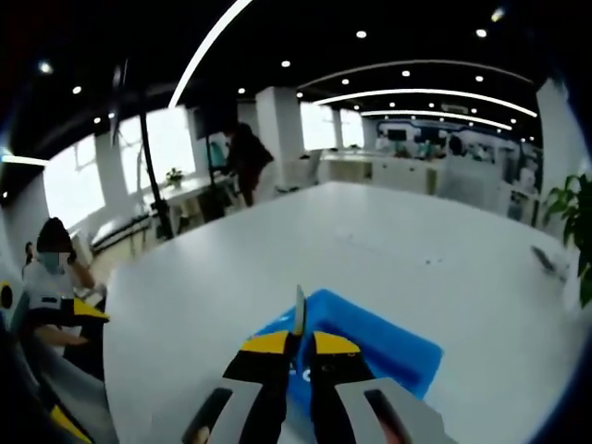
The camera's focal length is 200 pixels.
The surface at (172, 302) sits 30.5 centimeters from the camera.
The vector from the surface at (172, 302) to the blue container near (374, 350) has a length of 35.3 centimeters.
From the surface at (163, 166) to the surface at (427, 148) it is 606.2 centimeters.
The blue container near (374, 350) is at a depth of 19.4 centimeters.
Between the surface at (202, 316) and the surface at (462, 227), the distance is 70.4 centimeters.
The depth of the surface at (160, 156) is 297.6 centimeters.
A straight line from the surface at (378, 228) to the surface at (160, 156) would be 418.5 centimeters long.
